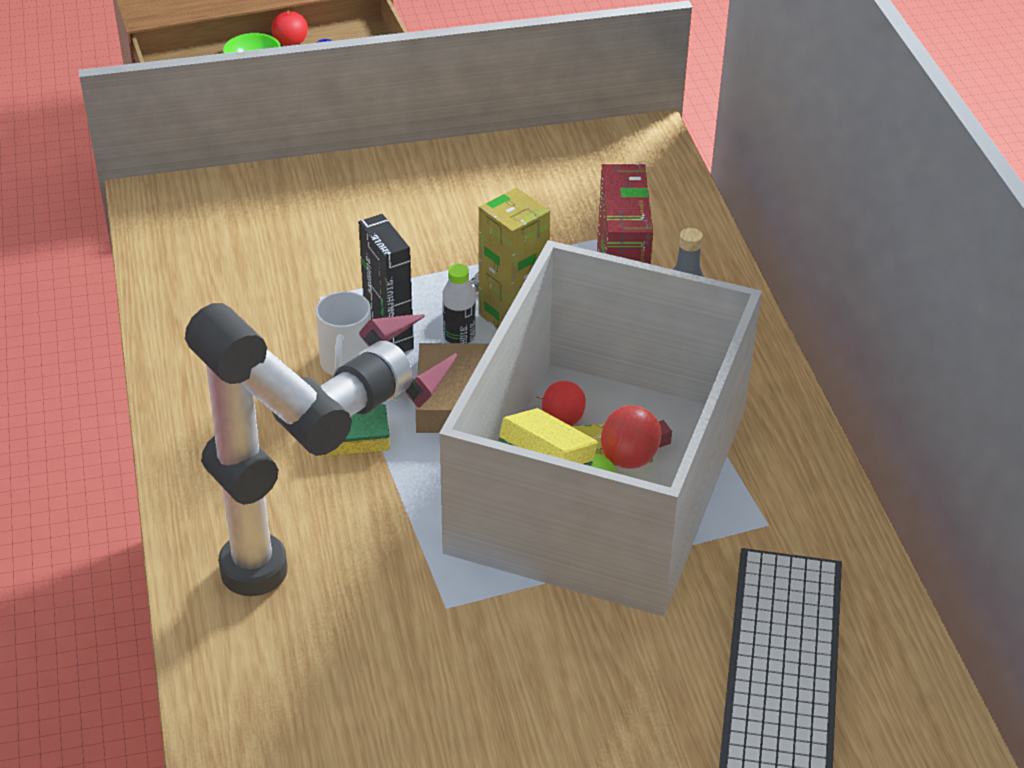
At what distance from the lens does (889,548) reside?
90.79 inches

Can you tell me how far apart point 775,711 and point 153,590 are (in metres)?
0.791

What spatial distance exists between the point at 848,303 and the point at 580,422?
45.6 cm

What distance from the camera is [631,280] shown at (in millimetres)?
2395

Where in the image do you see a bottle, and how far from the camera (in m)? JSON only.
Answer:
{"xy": [458, 306], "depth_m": 2.514}

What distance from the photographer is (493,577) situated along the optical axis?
2.262 meters

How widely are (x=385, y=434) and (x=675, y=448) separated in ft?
1.308

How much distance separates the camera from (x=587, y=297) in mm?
2443

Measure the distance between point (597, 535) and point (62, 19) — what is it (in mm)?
3230

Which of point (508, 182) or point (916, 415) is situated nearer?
point (916, 415)

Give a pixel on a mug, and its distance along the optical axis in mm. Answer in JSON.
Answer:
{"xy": [341, 328], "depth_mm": 2468}

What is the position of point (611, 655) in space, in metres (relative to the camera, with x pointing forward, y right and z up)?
(2.173, 0.122, -0.334)

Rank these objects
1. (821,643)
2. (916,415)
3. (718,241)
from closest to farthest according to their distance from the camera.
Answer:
(821,643)
(916,415)
(718,241)

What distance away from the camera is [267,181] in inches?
113.07

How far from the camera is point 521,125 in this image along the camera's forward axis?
9.791 feet

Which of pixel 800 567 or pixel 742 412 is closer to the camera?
pixel 800 567

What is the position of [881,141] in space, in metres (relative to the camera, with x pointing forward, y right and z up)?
(2.393, 0.501, 0.329)

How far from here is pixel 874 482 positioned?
8.543 ft

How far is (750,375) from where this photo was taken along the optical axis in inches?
100.22
